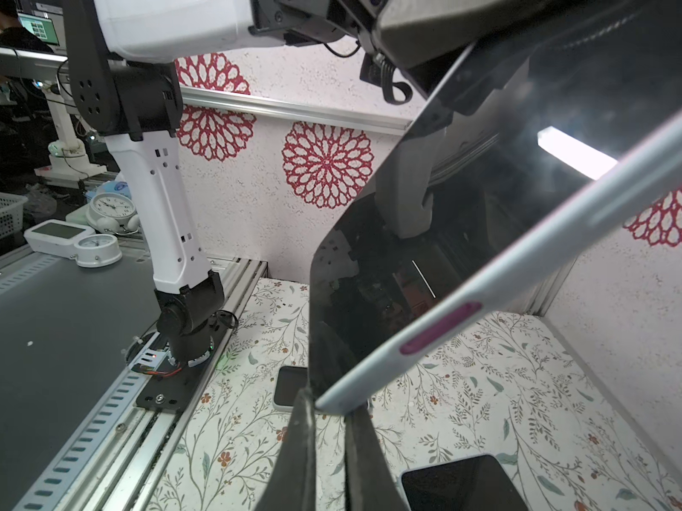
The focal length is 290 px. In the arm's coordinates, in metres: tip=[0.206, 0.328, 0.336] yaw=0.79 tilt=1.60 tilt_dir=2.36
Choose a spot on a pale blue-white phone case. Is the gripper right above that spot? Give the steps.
Pale blue-white phone case: at (547, 230)
Going straight down, the gripper lands at: (330, 411)
Offset right in the picture ~ 0.027 m
Offset up in the picture ~ -0.018 m, ignoring height (the point only appears above the landing spot because of the viewpoint)
Picture right, in the arm's axes = (cos(yaw), sin(yaw)) = (cos(0.79), sin(0.79)) = (0.704, 0.710)
Picture up, in the arm's axes = (-sin(yaw), cos(yaw)) = (-0.710, 0.704)
Move = offset right * picture right + offset up * picture up = 0.027 * (0.704, 0.710) + (-0.018) * (-0.710, 0.704) = (0.032, 0.006) m
Target = tip + move = (0.206, 0.328) + (0.032, 0.006) = (0.238, 0.334) m
Length of the move = sqrt(0.032**2 + 0.006**2) = 0.033 m
Lined up (within 0.02 m)? 0.033 >= 0.02, so no
